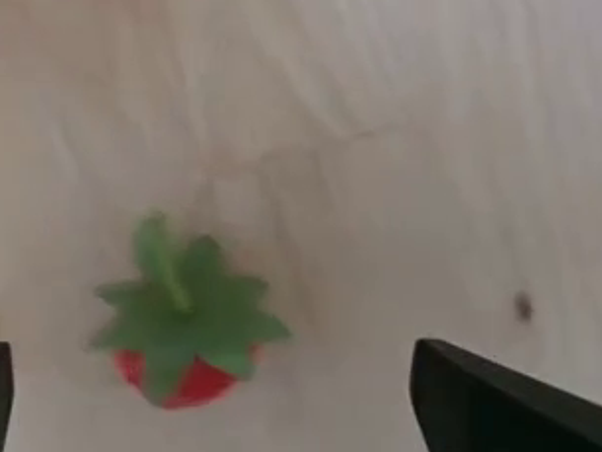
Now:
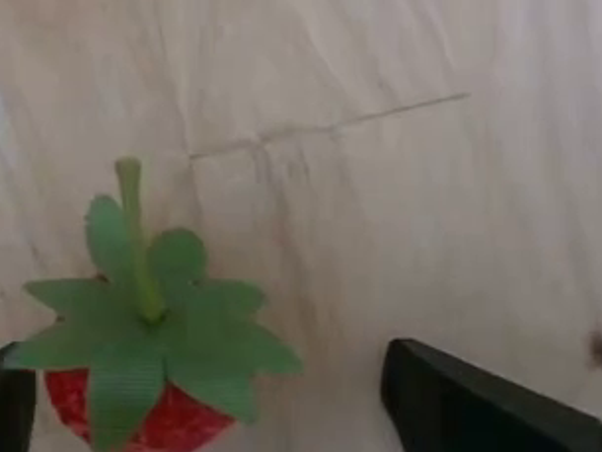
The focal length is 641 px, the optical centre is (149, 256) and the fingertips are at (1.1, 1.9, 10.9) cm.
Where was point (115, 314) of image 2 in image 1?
[158, 311]
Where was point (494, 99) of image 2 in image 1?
[437, 124]
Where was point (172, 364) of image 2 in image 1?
[200, 344]
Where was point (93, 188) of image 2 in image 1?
[139, 204]
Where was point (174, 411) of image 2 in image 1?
[202, 376]
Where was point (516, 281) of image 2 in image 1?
[459, 259]
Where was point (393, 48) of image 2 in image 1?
[358, 90]
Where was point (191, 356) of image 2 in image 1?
[213, 336]
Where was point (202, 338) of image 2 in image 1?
[220, 323]
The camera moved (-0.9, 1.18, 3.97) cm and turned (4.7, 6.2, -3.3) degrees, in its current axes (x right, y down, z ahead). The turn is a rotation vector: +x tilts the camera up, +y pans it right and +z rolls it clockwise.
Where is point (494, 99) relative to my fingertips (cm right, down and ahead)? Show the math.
In image 1: (437, 124)
Lens distortion: small
Without the rotation = (437, 124) rotated by (-4.7, -6.2, 3.3) degrees = (359, 196)
Parallax in x = 359 - 494 = -135 px
Pixels from centre = 359 - 149 = 210 px
Depth = (focal length · move right - pixels from centre · move ahead) / parallax = (641 · (-0.9) - 210 · 3.97) / (-135) = (-576.9 - 833.7) / (-135) = -1410.6 / (-135) = 10.4 cm
Right of the camera = (x - centre x) · depth / focal length = (494 - 149) · 10.4 / 641 = 5.6 cm
Down from the camera = (y - centre y) · depth / focal length = (99 - 256) · 10.4 / 641 = -2.5 cm
From the fingertips = (right, down, depth) - fingertips = (5.6, -2.5, 10.4) - (1.1, 1.9, 10.9) = (4.5, -4.4, -0.5) cm
Between the fingers? no
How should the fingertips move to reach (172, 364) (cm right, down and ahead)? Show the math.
In image 1: (200, 344)
Lens distortion: small
Without the rotation = (200, 344) rotated by (-4.7, -6.2, 3.3) degrees = (124, 399)
Parallax in x = 124 - 172 = -48 px
Pixels from centre = 124 - 149 = -25 px
Depth = (focal length · move right - pixels from centre · move ahead) / parallax = (641 · (-0.9) - (-25) · 3.97) / (-48) = (-576.9 - (-99.25)) / (-48) = -477.65 / (-48) = 10.0 cm
Right of the camera = (x - centre x) · depth / focal length = (172 - 149) · 10.0 / 641 = 0.4 cm
Down from the camera = (y - centre y) · depth / focal length = (364 - 256) · 10.0 / 641 = 1.7 cm
From the fingertips = (right, down, depth) - fingertips = (0.4, 1.7, 10.0) - (1.1, 1.9, 10.9) = (-0.7, -0.2, -0.9) cm
Between the fingers? yes
